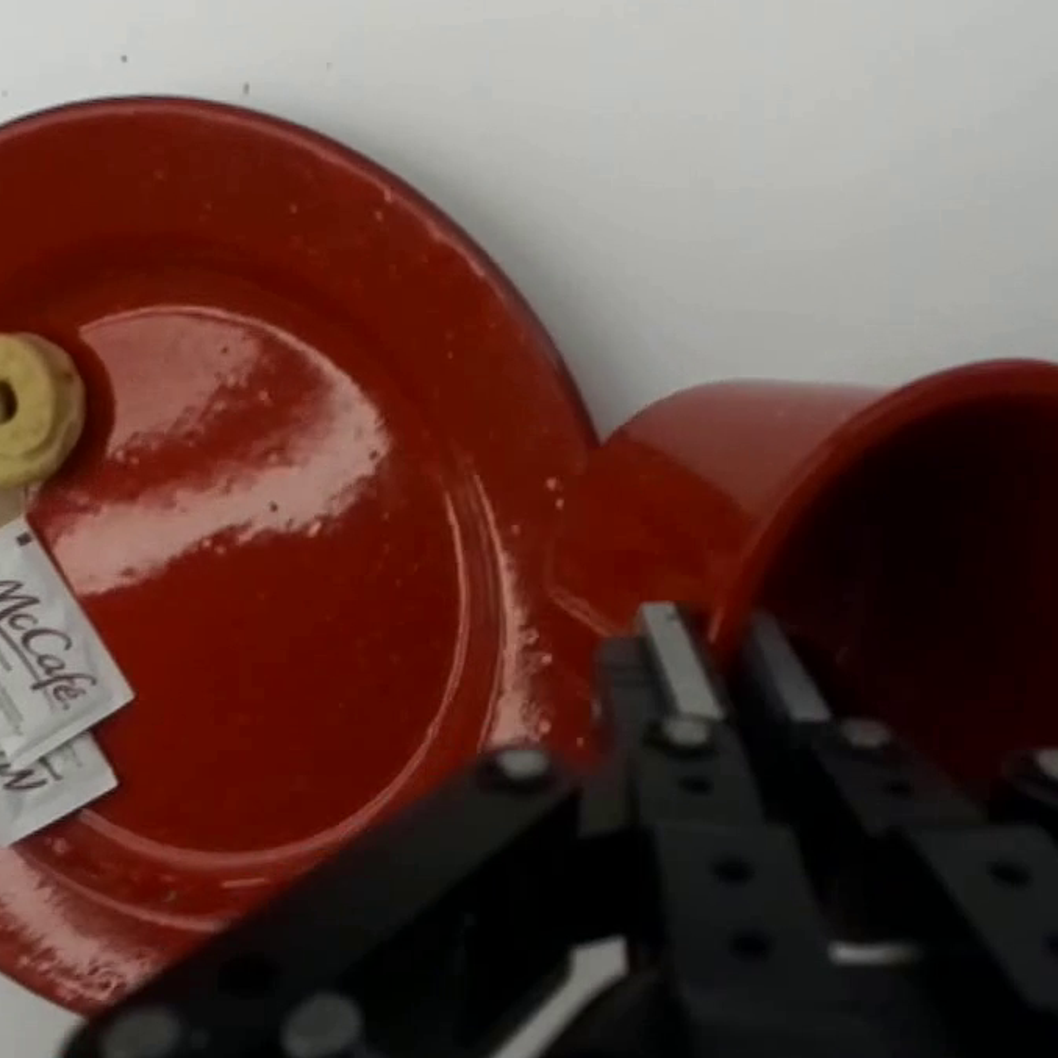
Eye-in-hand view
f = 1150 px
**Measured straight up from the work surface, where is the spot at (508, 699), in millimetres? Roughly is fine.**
16 millimetres.

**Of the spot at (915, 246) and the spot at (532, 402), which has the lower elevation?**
The spot at (915, 246).

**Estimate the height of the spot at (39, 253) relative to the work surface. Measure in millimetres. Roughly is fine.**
16 millimetres.

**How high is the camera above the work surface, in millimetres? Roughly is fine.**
293 millimetres.

